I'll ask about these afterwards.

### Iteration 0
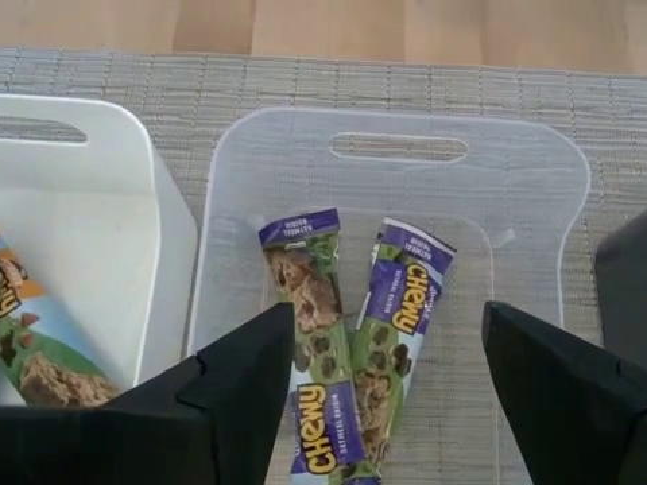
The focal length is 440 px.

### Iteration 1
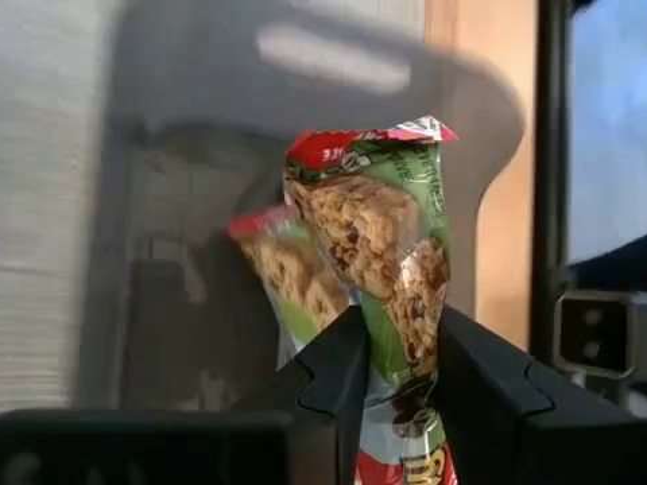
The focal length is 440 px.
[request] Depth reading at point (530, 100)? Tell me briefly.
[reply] 11.6 inches or so.
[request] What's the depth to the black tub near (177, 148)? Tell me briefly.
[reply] About 7.6 inches from the camera.
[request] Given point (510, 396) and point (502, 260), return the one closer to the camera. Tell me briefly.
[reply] The nearer one is point (510, 396).
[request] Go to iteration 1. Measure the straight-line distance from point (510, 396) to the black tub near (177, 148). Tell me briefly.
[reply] ~6.8 inches
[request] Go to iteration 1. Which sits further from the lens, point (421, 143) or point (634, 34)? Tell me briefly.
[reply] Probably point (634, 34).
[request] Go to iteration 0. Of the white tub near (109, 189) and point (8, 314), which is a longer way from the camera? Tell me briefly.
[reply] That's the white tub near (109, 189).
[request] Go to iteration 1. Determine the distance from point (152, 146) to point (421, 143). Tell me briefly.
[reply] Around 5.4 inches, point to point.
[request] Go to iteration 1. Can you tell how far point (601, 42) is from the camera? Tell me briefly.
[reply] 60.3 inches from the camera.
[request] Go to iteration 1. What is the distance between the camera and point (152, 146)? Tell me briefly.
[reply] I'd estimate 7.5 inches.
